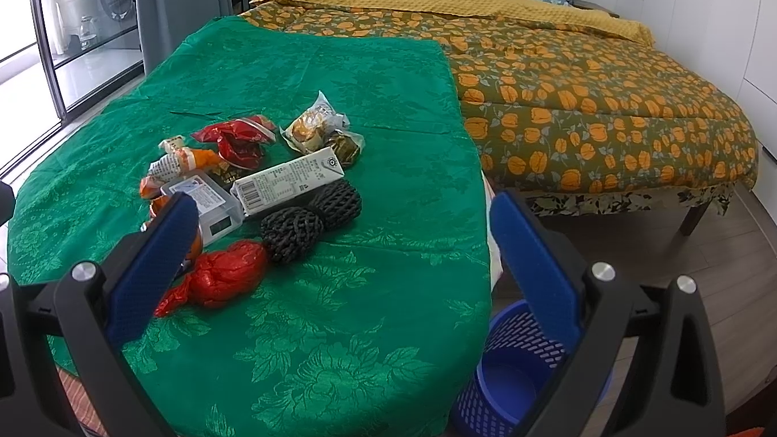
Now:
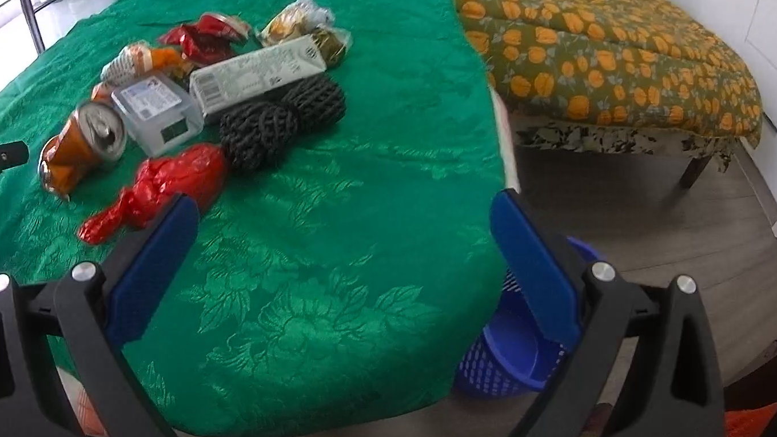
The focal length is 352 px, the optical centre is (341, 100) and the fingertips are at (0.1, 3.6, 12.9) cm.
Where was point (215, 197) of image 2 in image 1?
[259, 282]
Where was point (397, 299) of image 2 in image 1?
[400, 357]
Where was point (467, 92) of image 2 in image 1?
[463, 187]
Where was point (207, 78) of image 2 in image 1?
[248, 186]
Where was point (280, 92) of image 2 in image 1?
[308, 197]
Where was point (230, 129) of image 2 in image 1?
[271, 230]
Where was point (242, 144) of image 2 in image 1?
[281, 243]
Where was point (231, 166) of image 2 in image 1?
[271, 258]
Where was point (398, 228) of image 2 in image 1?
[402, 305]
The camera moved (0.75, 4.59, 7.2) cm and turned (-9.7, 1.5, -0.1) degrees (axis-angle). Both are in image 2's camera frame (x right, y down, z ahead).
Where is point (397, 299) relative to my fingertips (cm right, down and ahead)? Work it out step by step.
Same point in image 1: (400, 357)
Lens distortion: too large to triangulate
Depth ~ 18.5 cm
Right of the camera ~ 3.4 cm
Down from the camera ~ 11.9 cm
From the fingertips = (right, down, depth) - fingertips = (3.4, 11.9, 18.5) - (0.1, 3.6, 12.9) = (3.3, 8.3, 5.6) cm
Would the fingertips close on that exact spot? no
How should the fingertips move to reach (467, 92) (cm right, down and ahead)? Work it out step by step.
Same point in image 1: (463, 187)
Lens distortion: too large to triangulate
Depth ~ 35.6 cm
Right of the camera ~ 13.3 cm
Down from the camera ~ -0.8 cm
From the fingertips = (right, down, depth) - fingertips = (13.3, -0.8, 35.6) - (0.1, 3.6, 12.9) = (13.2, -4.4, 22.7) cm
Would the fingertips close on that exact spot? no
